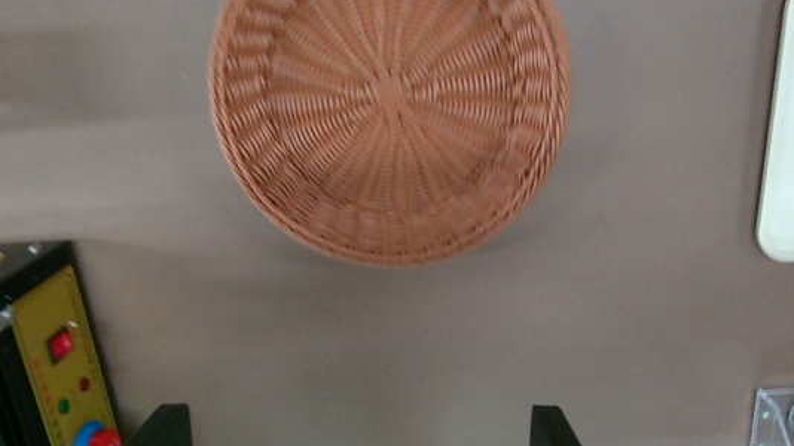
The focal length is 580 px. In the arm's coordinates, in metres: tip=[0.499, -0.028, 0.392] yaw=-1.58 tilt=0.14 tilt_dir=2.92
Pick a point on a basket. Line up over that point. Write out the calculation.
Basket: at (390, 66)
Where the gripper would land: (404, 161)
Error right in the picture ≈ -0.011 m
Error up in the picture ≈ 0.084 m
Picture right, in the arm's axes = (cos(yaw), sin(yaw)) = (cos(-1.58), sin(-1.58)) = (-0.009, -1.000)
Picture up, in the arm's axes = (-sin(yaw), cos(yaw)) = (1.000, -0.009)
Move = error right × picture right + error up × picture up = -0.011 × (-0.009, -1.000) + 0.084 × (1.000, -0.009) = (0.084, 0.010) m
Target = tip + move = (0.499, -0.028) + (0.084, 0.010) = (0.583, -0.018) m
Length of the move = √(0.084² + 0.010²) = 0.085 m
Lined up before moving (within 0.02 m)? 0.085 ≥ 0.02, so no
